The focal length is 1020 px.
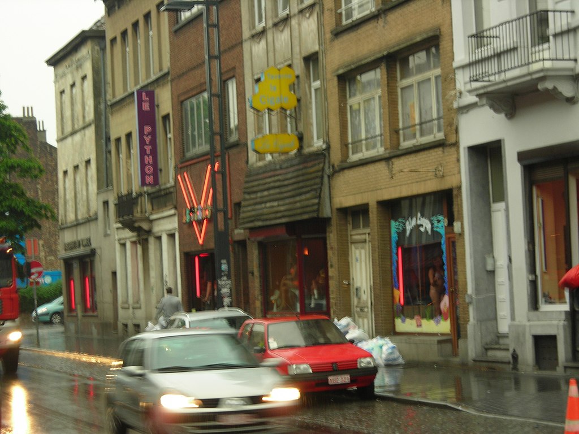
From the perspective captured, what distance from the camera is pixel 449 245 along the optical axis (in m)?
21.1

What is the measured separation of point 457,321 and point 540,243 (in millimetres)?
3269

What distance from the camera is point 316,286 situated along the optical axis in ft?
88.6

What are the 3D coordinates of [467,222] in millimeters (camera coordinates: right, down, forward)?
(3468, 116, 19922)

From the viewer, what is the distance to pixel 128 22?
40.2 m

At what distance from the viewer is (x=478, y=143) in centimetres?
1962

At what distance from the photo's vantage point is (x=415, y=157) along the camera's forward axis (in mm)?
21578

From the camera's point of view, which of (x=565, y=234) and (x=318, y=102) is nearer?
(x=565, y=234)

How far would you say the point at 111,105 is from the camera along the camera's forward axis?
42.6 meters

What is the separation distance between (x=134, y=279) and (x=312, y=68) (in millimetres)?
17186

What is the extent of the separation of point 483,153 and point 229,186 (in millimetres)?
12448

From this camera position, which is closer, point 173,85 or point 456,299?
point 456,299

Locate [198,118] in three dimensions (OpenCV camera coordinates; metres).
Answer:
(-2.99, -3.24, 33.69)

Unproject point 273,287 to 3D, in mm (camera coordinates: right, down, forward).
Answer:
(-464, 2045, 29438)

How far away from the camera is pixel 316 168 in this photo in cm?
2552

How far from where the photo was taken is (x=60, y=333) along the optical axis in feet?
160

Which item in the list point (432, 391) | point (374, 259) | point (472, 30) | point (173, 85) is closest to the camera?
point (432, 391)

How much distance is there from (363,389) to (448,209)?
6025 mm

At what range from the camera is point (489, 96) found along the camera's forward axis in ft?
60.2

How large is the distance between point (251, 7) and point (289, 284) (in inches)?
321

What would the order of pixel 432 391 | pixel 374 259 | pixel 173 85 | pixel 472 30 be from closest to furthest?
pixel 432 391 → pixel 472 30 → pixel 374 259 → pixel 173 85

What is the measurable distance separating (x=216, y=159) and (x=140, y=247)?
9.38 meters

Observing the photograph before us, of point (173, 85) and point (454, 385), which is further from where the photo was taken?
point (173, 85)
